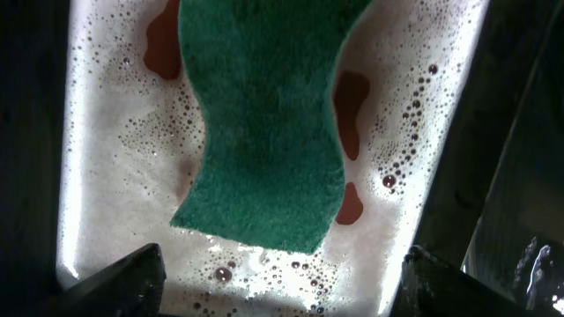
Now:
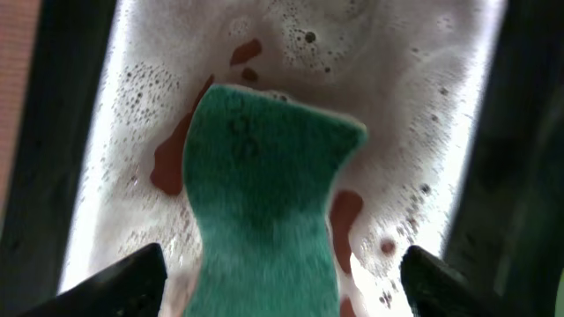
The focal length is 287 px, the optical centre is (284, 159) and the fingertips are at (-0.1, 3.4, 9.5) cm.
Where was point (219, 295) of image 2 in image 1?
[225, 171]
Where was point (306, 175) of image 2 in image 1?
[311, 40]
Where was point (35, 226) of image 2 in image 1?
[26, 100]
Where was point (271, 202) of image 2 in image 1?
[276, 66]
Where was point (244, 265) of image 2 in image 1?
[249, 136]
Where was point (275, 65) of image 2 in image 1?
out of view
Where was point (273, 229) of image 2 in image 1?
[278, 97]
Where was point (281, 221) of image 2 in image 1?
[286, 90]
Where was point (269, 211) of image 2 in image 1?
[273, 76]
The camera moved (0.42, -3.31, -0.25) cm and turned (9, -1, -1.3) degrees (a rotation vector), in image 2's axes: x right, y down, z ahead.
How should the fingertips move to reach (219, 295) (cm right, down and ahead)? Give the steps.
Match in image 1: (225, 171)
Lens distortion: small
Corrected for the turn = (225, 171) rotated by (-9, 1, 1.3) degrees = (228, 215)
Disparity in y = 215 − 295 = -80 px
Pixels from centre = 215 − 159 = 56 px
Depth = (focal length × move down − pixels from centre × move ahead) ÷ disparity = (287 × (-3.31) − 56 × (-0.25)) ÷ (-80) = (-949.97 − (-14)) ÷ (-80) = -935.97 ÷ (-80) = 11.7 cm
Right of the camera = (x − centre x) × depth ÷ focal length = (219 − 284) × 11.7 ÷ 287 = -2.6 cm
Down from the camera = (y − centre y) × depth ÷ focal length = (295 − 159) × 11.7 ÷ 287 = 5.5 cm
Offset = (right, down, depth) − fingertips = (-2.6, 5.5, 11.7) − (-0.1, 3.4, 9.5) = (-2.5, 2.1, 2.2) cm
Would the fingertips close on that exact spot? no
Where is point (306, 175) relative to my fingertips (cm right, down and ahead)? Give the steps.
Match in image 1: (311, 40)
Lens distortion: small
Corrected for the turn = (311, 40) rotated by (-9, 1, 1.3) degrees = (317, 90)
Disparity in y = 90 − 175 = -85 px
Pixels from centre = 90 − 159 = -69 px
Depth = (focal length × move down − pixels from centre × move ahead) ÷ disparity = (287 × (-3.31) − (-69) × (-0.25)) ÷ (-85) = (-949.97 − 17.25) ÷ (-85) = -967.22 ÷ (-85) = 11.4 cm
Right of the camera = (x − centre x) × depth ÷ focal length = (306 − 284) × 11.4 ÷ 287 = 0.9 cm
Down from the camera = (y − centre y) × depth ÷ focal length = (175 − 159) × 11.4 ÷ 287 = 0.6 cm
Offset = (right, down, depth) − fingertips = (0.9, 0.6, 11.4) − (-0.1, 3.4, 9.5) = (1.0, -2.8, 1.9) cm
Would the fingertips close on that exact spot? no
